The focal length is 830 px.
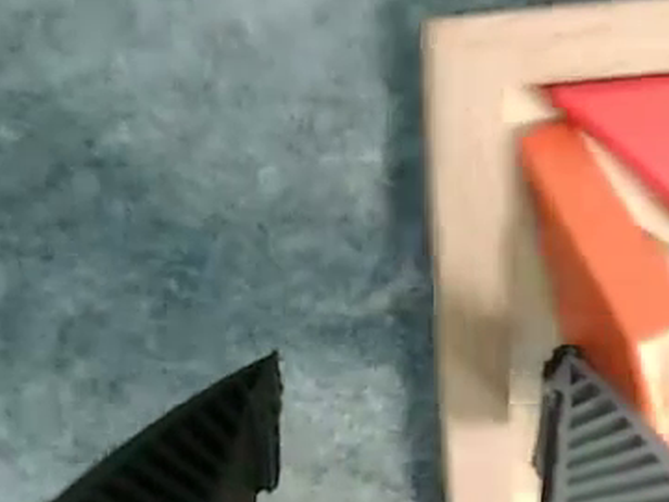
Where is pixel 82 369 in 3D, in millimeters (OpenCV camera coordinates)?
(-40, 19, 133)

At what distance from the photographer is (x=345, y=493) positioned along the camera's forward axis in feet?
0.46

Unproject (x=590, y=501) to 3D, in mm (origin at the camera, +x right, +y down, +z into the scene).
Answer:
(28, 27, 91)

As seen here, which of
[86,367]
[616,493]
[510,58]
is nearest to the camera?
[616,493]

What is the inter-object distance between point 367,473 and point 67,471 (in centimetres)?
5.0

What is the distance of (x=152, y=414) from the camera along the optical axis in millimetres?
135

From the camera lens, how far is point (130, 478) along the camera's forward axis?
0.10 metres

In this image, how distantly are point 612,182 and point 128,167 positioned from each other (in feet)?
0.23

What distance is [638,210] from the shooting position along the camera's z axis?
0.12 m

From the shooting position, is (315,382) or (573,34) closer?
(573,34)

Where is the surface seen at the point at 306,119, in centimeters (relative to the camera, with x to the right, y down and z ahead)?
(-0.4, -1.9, 12.3)

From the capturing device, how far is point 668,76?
0.11 metres

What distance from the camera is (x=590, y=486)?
9.3cm

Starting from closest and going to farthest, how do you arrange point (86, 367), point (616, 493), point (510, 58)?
point (616, 493) → point (510, 58) → point (86, 367)

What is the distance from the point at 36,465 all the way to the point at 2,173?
49mm

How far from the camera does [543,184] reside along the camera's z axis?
114mm

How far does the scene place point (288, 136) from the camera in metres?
0.12

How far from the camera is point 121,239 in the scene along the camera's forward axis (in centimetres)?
12.8

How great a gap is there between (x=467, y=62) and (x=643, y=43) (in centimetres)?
2.3

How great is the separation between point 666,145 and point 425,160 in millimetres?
33

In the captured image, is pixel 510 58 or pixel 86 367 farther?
pixel 86 367

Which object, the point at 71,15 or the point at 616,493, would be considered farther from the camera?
the point at 71,15
